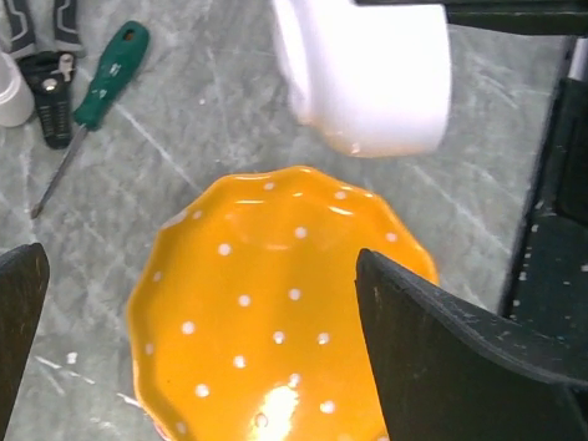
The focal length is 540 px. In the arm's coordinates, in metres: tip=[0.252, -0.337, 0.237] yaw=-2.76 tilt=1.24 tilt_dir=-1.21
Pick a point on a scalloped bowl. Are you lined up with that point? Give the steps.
Scalloped bowl: at (254, 378)
Spot straight below the gripper: (195, 333)
Error right in the image ≈ 0.036 m
Error up in the image ≈ -0.025 m
Image right, in the arm's axes = (cos(yaw), sin(yaw)) = (cos(-2.76), sin(-2.76)) = (-0.928, -0.372)
Image up, in the arm's axes = (-sin(yaw), cos(yaw)) = (0.372, -0.928)
Move = error right × image right + error up × image up = 0.036 × (-0.928, -0.372) + (-0.025) × (0.372, -0.928) = (-0.043, 0.010) m
New position = tip + move = (0.252, -0.337) + (-0.043, 0.010) = (0.209, -0.327) m
Distance to move = √((-0.043)² + 0.010²) = 0.044 m
Lined up (within 0.02 m)? 0.044 ≥ 0.02, so no
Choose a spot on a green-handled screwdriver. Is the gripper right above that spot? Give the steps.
Green-handled screwdriver: at (128, 44)
Spot straight below the gripper: (195, 333)
Error right in the image ≈ -0.054 m
Error up in the image ≈ 0.199 m
Image right, in the arm's axes = (cos(yaw), sin(yaw)) = (cos(-2.76), sin(-2.76)) = (-0.928, -0.372)
Image up, in the arm's axes = (-sin(yaw), cos(yaw)) = (0.372, -0.928)
Move = error right × image right + error up × image up = -0.054 × (-0.928, -0.372) + 0.199 × (0.372, -0.928) = (0.124, -0.165) m
New position = tip + move = (0.252, -0.337) + (0.124, -0.165) = (0.376, -0.502) m
Distance to move = √(0.124² + (-0.165)²) = 0.206 m
Lined up (within 0.02 m)? 0.206 ≥ 0.02, so no
